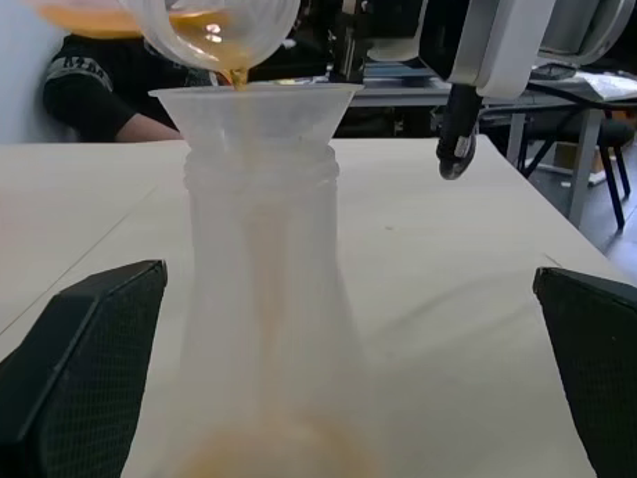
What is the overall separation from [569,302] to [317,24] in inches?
6.70

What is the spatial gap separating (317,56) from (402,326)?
164 millimetres

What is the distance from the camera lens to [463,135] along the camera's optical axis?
19.7 centimetres

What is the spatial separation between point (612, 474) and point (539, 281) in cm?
3.9

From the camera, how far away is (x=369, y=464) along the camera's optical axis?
216 millimetres

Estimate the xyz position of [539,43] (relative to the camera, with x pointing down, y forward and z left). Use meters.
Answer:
(-0.058, 0.162, -0.066)

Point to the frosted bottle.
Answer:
[270, 370]

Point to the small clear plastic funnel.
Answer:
(254, 122)

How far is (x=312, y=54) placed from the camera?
0.224 metres

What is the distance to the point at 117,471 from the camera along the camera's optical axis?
7.5cm

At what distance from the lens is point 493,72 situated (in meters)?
0.166

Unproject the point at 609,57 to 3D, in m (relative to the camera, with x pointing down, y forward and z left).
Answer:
(-0.094, 0.283, -0.151)

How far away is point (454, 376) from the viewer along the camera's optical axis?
0.893ft

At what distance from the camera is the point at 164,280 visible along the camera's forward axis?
107 mm

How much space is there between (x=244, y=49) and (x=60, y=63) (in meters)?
1.042

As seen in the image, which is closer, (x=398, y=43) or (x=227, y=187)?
(x=227, y=187)

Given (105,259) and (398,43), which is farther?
(105,259)

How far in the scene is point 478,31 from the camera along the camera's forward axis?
16.4cm
